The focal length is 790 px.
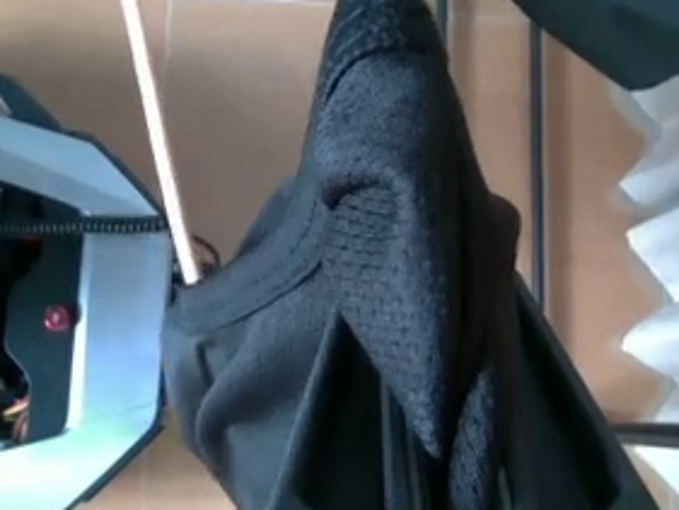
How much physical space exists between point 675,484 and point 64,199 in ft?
3.242

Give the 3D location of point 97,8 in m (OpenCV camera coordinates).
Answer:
(-0.360, -0.369, 1.202)

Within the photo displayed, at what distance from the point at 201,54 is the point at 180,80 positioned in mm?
55

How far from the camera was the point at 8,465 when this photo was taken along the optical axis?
87.2cm

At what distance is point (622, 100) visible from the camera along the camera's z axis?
131.6 cm

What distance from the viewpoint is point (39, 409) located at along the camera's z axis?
0.896 m

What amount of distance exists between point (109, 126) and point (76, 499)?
552mm

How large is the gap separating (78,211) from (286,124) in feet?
1.302

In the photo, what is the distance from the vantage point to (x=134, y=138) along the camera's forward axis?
1.177 meters

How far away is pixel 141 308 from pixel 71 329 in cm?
8.4

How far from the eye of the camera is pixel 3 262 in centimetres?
93.4

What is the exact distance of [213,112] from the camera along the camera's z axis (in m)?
1.207

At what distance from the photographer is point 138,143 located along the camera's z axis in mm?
1177

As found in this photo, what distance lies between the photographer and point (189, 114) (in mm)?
1201

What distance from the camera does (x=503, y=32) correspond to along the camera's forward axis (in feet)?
4.348

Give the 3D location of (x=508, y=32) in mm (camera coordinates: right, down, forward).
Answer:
(292, -376, 1326)

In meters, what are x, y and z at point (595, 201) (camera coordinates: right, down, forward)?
(0.433, -0.088, 1.284)
